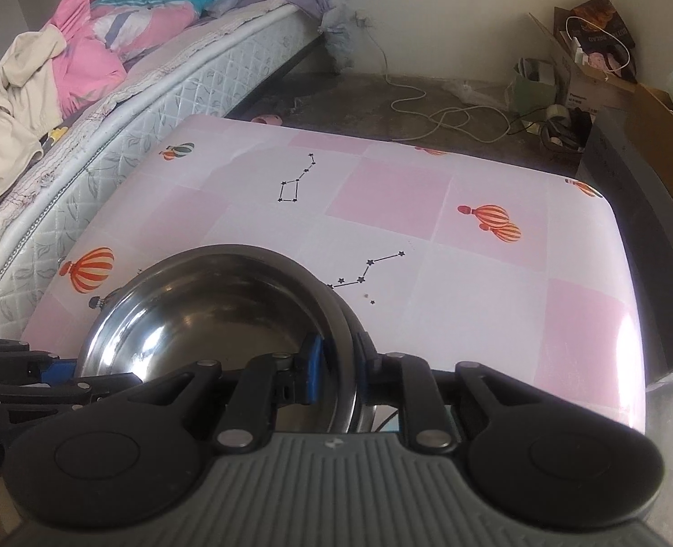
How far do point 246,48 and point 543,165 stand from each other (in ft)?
3.447

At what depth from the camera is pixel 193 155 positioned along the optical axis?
0.401 metres

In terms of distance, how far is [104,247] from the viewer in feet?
1.074

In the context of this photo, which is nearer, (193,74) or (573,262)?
(573,262)

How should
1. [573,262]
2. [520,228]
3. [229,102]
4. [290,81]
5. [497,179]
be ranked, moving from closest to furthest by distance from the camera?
[573,262] < [520,228] < [497,179] < [229,102] < [290,81]

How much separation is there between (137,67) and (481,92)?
1.340 m

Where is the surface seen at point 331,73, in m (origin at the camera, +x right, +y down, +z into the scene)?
(-0.027, -1.020, 1.510)

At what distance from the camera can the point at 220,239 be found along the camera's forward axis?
1.011 ft

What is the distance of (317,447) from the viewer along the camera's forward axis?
0.056 m

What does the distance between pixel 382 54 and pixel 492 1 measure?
2.014ft

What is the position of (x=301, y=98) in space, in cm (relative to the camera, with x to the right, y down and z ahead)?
(-16.0, -79.4, 138.3)

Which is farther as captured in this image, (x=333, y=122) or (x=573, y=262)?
(x=333, y=122)

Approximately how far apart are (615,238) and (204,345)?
1.179 ft

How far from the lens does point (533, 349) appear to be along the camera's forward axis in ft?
0.673

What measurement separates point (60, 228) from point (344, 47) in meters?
1.350

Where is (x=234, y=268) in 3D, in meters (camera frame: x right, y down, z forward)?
(-0.053, -0.002, 0.170)

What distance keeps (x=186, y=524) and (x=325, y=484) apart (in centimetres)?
2.3

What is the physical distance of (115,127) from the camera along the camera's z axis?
0.556 m

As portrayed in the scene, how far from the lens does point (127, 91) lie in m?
0.564

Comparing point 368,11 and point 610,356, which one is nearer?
point 610,356

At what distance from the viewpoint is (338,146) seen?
373 mm

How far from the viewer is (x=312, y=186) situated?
1.095 ft

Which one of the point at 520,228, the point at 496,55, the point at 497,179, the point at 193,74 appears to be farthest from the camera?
the point at 496,55
